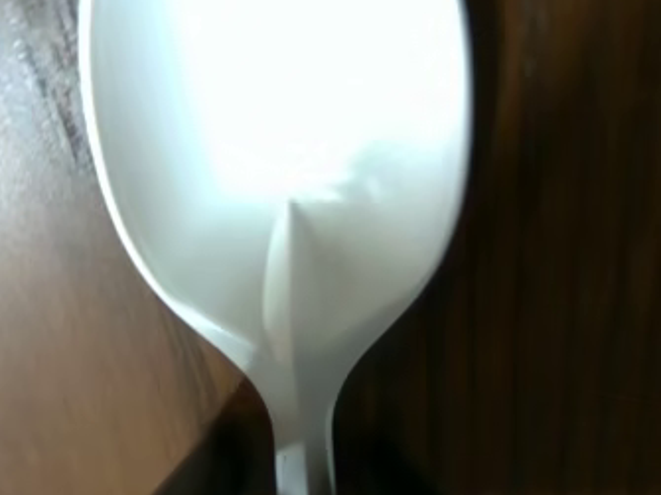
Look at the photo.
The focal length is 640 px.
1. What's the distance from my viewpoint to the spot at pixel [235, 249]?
74 mm
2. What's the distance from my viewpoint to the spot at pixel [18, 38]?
67 mm
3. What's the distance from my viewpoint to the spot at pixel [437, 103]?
66 mm
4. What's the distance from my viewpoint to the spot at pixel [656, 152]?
76 mm
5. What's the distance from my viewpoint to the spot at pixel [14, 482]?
95 mm
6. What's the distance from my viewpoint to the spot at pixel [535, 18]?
69 mm
